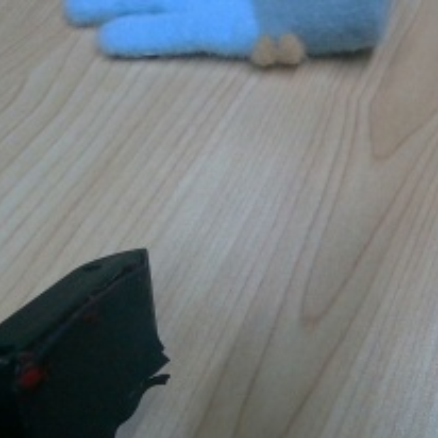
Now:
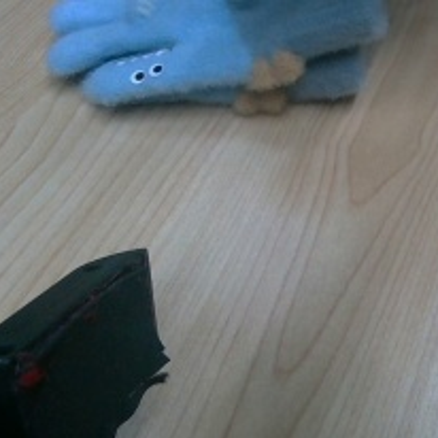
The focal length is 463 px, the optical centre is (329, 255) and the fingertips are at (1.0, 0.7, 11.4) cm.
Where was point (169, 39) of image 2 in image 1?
out of view
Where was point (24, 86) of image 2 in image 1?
[36, 38]
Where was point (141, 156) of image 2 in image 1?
[159, 109]
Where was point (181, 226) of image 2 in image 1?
[202, 178]
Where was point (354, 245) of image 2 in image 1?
[377, 198]
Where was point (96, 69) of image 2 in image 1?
[111, 20]
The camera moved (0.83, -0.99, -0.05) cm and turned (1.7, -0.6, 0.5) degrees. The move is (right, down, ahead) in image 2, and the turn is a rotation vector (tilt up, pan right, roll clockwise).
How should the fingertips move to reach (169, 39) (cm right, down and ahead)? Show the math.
Same point in image 1: out of view, so can't triangulate
Estimated depth ≈ 16.7 cm
Right of the camera = (x − centre x) × depth / focal length = (169 − 329) × 16.7 / 463 = -5.8 cm
Down from the camera = (y − centre y) × depth / focal length = (39 − 255) × 16.7 / 463 = -7.8 cm
Offset = (right, down, depth) − fingertips = (-5.8, -7.8, 16.7) − (1.0, 0.7, 11.4) = (-6.8, -8.5, 5.3) cm
Between the fingers? no
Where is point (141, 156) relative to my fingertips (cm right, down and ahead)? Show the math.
Same point in image 1: (159, 109)
Lens distortion: small
Corrected for the turn = (159, 109) rotated by (-1.7, 0.6, -0.5) degrees = (165, 126)
Parallax in y = 126 − 156 = -30 px
Pixels from centre = 126 − 255 = -129 px
Depth = (focal length × move down − pixels from centre × move ahead) / parallax = (463 × (-0.99) − (-129) × (-0.05)) / (-30) = (-458.37 − 6.45) / (-30) = -464.82 / (-30) = 15.5 cm
Right of the camera = (x − centre x) × depth / focal length = (141 − 329) × 15.5 / 463 = -6.3 cm
Down from the camera = (y − centre y) × depth / focal length = (156 − 255) × 15.5 / 463 = -3.3 cm
Offset = (right, down, depth) − fingertips = (-6.3, -3.3, 15.5) − (1.0, 0.7, 11.4) = (-7.3, -4.0, 4.1) cm
Between the fingers? no
